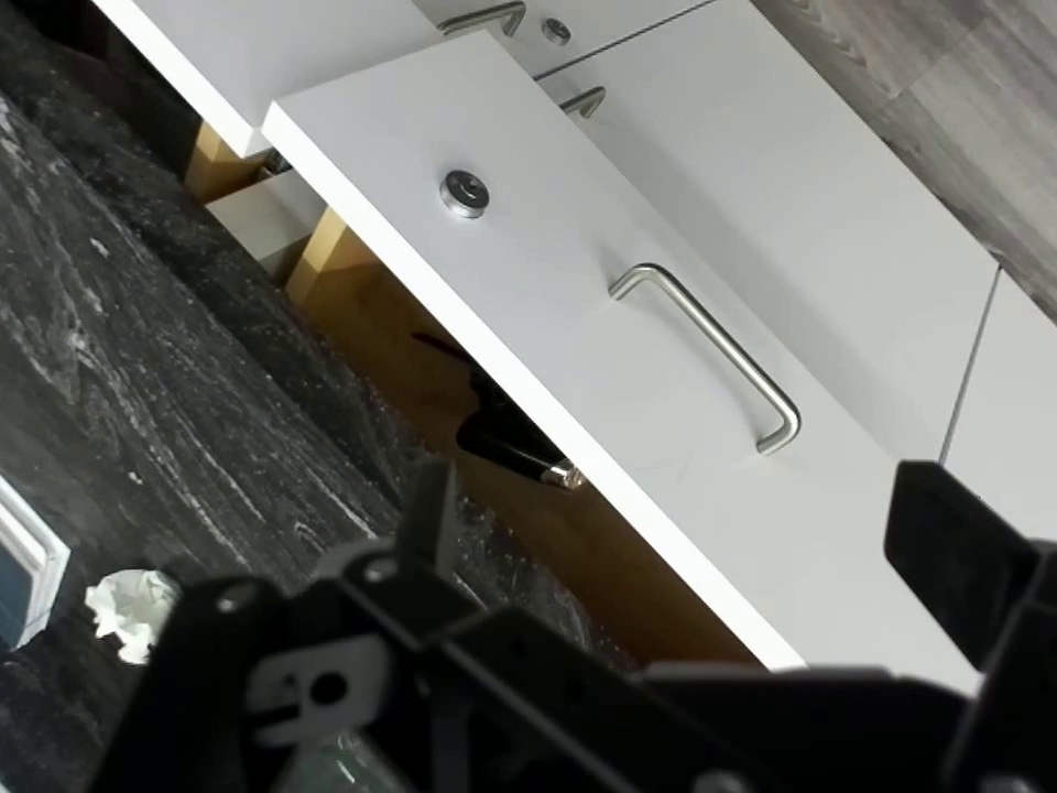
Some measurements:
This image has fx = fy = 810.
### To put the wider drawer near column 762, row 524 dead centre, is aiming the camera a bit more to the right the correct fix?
yes

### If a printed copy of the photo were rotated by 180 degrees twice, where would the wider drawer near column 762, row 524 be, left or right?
right

